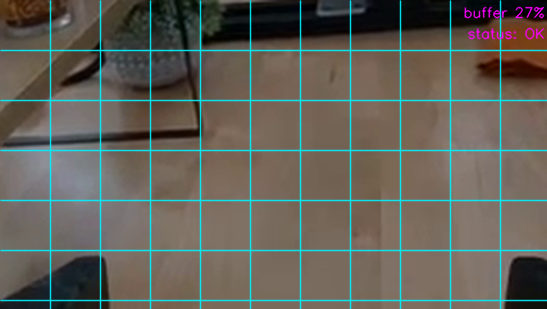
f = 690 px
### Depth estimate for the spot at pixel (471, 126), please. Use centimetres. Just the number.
51.7

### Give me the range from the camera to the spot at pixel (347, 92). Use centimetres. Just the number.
59.5

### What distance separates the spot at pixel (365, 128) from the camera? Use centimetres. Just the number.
53.2

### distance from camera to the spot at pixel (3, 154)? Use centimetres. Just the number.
56.5

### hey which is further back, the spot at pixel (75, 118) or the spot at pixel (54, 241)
spot at pixel (75, 118)

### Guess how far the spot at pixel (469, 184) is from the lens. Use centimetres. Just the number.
45.1

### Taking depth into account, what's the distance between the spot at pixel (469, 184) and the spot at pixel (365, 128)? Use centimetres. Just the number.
10.7

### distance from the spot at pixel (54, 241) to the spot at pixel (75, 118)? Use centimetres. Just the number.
19.5

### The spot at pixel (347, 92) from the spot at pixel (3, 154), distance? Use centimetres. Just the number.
29.5

